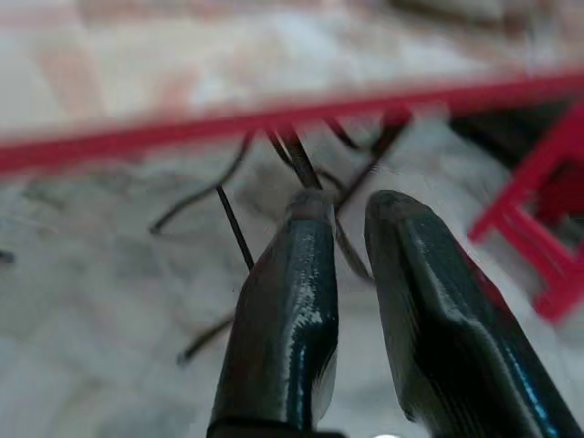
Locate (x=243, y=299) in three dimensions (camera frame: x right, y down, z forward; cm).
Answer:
(-0.9, 1.5, 6.3)

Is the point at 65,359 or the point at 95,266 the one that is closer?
the point at 65,359

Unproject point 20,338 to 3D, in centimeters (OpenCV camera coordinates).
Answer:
(-60.4, 27.6, 80.6)

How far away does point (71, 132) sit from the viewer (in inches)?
5.78

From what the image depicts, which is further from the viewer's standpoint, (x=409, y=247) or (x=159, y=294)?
(x=159, y=294)

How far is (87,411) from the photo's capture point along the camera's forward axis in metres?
0.768

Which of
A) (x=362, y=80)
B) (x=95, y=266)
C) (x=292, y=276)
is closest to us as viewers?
(x=292, y=276)

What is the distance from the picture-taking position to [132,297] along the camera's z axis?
87.1 cm

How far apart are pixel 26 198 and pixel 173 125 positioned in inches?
46.51

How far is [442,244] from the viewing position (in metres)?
0.067

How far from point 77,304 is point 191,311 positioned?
0.263 metres

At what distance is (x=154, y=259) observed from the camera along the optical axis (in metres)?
0.953

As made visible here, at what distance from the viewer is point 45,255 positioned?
36.00 inches

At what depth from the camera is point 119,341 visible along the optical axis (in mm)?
818

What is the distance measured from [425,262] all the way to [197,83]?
14.7 centimetres

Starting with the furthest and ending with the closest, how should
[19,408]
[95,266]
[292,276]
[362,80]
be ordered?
[95,266] > [19,408] > [362,80] > [292,276]

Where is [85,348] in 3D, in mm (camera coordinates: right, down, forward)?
(-463, 297, 809)

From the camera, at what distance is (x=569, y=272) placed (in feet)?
2.622

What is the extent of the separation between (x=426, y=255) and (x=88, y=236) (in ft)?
3.538

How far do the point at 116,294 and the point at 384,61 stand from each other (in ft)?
2.831

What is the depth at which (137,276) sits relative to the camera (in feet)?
2.985

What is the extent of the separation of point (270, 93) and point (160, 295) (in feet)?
2.663
